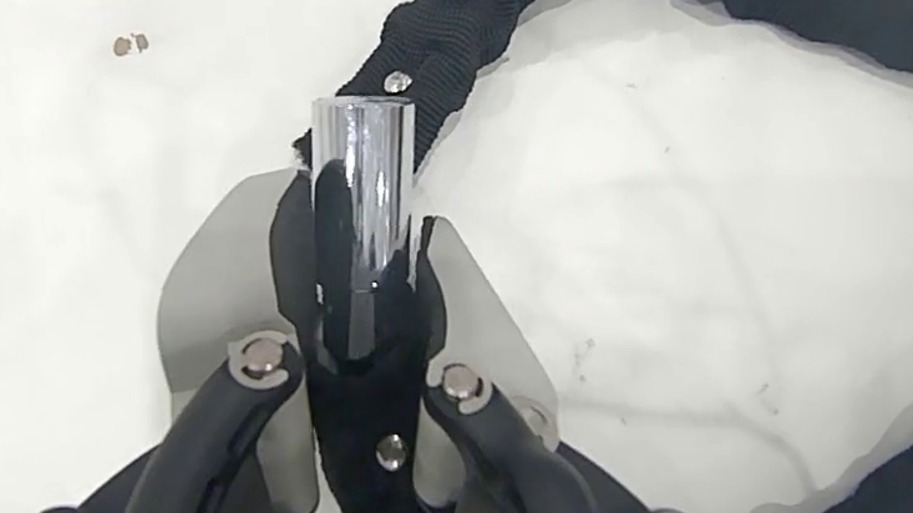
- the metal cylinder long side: 2.0 inches
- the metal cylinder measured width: 0.7 inches
